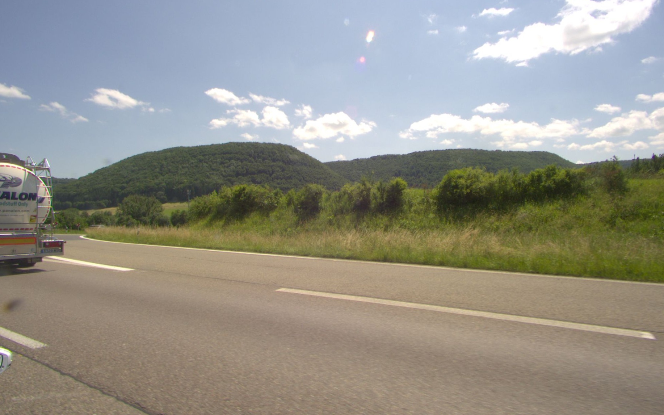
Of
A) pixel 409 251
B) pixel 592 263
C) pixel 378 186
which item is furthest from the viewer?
pixel 378 186

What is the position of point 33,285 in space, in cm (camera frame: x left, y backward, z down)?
(686, -805, 172)

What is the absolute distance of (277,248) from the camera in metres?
16.6

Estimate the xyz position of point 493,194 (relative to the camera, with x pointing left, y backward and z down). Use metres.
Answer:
(-12.14, -26.93, -0.96)

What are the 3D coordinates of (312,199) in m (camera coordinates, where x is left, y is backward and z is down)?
(1.85, -33.66, -0.71)

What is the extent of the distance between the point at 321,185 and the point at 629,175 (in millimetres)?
23012

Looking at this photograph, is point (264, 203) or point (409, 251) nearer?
point (409, 251)

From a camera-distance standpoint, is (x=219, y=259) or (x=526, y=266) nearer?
(x=526, y=266)

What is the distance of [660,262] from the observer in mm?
9201

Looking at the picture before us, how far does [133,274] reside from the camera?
9.48m

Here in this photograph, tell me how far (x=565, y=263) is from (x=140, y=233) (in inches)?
1004

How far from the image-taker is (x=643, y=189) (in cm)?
2279

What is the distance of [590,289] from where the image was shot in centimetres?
774

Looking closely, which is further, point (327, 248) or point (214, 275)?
point (327, 248)

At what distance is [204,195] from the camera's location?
44.9 meters

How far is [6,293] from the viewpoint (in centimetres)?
713

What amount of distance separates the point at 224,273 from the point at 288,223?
75.8ft

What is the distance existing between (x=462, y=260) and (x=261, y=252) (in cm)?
880

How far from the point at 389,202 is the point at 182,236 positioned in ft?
55.9

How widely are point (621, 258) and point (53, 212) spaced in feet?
54.2

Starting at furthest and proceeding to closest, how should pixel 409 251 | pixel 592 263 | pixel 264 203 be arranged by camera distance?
pixel 264 203 > pixel 409 251 > pixel 592 263

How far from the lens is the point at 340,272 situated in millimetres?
10069

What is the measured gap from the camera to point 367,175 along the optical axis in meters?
32.1
